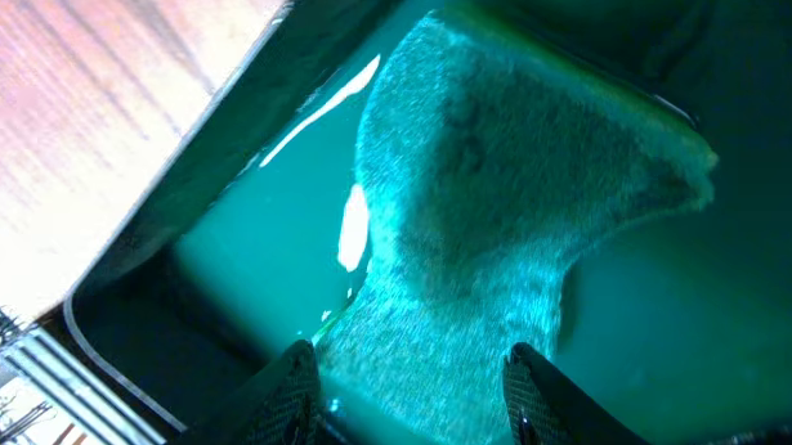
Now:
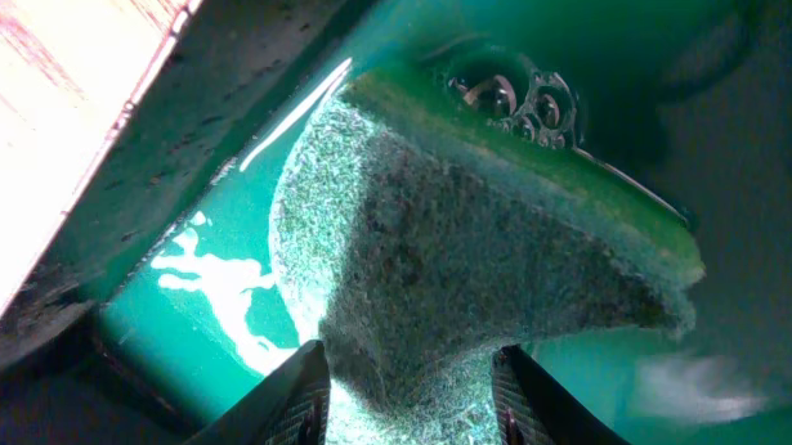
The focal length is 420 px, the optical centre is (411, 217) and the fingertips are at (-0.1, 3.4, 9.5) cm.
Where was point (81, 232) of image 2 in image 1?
[202, 145]
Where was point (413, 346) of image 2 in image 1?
[472, 231]
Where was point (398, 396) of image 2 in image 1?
[452, 283]
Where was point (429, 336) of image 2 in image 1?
[486, 221]
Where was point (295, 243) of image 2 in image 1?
[381, 146]
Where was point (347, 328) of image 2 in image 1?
[416, 221]
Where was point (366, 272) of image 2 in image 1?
[439, 163]
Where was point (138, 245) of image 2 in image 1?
[231, 167]
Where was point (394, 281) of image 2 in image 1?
[462, 169]
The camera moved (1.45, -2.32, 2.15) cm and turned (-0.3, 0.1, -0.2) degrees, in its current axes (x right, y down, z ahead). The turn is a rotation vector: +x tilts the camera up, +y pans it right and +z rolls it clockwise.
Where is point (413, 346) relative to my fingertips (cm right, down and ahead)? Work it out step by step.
In image 1: (472, 231)
Lens distortion: small
Without the rotation = (472, 231) rotated by (0.3, -0.1, 0.2) degrees = (471, 229)
Disparity in y = 229 - 346 = -117 px
Pixels from centre = 229 - 217 = 12 px
Depth = (focal length * move down - pixels from centre * move ahead) / disparity = (420 * (-2.32) - 12 * 2.15) / (-117) = (-974.4 - 25.8) / (-117) = -1000.2 / (-117) = 8.5 cm
Right of the camera = (x - centre x) * depth / focal length = (413 - 411) * 8.5 / 420 = 0.0 cm
Down from the camera = (y - centre y) * depth / focal length = (346 - 217) * 8.5 / 420 = 2.6 cm
From the fingertips = (right, down, depth) - fingertips = (0.0, 2.6, 8.5) - (-0.1, 3.4, 9.5) = (0.1, -0.8, -1.0) cm
Between the fingers? maybe
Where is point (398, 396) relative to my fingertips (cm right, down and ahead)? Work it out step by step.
In image 1: (452, 283)
Lens distortion: small
Without the rotation = (452, 283) rotated by (0.3, -0.1, 0.2) degrees = (451, 281)
Disparity in y = 281 - 396 = -115 px
Pixels from centre = 281 - 217 = 64 px
Depth = (focal length * move down - pixels from centre * move ahead) / disparity = (420 * (-2.32) - 64 * 2.15) / (-115) = (-974.4 - 137.6) / (-115) = -1112 / (-115) = 9.7 cm
Right of the camera = (x - centre x) * depth / focal length = (398 - 411) * 9.7 / 420 = -0.3 cm
Down from the camera = (y - centre y) * depth / focal length = (396 - 217) * 9.7 / 420 = 4.1 cm
From the fingertips = (right, down, depth) - fingertips = (-0.3, 4.1, 9.7) - (-0.1, 3.4, 9.5) = (-0.2, 0.7, 0.2) cm
Between the fingers? yes
